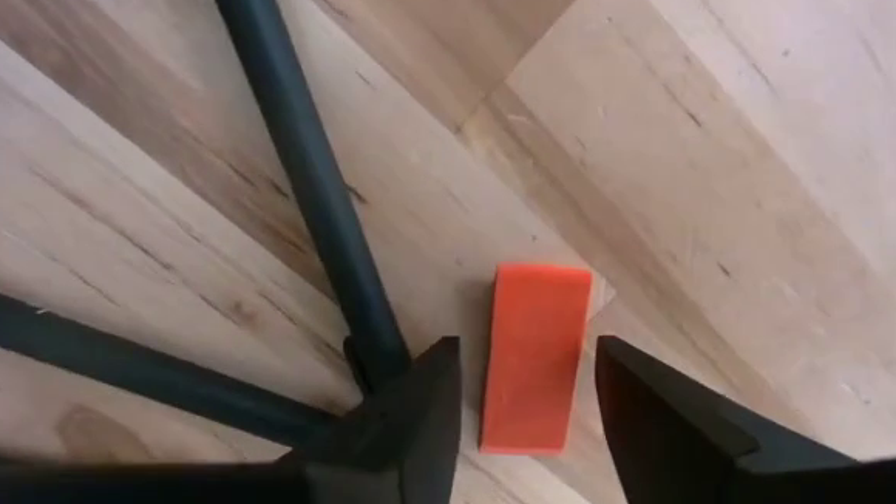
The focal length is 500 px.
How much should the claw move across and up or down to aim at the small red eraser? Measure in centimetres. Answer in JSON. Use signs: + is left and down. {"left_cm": 0.0, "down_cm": 0.1}
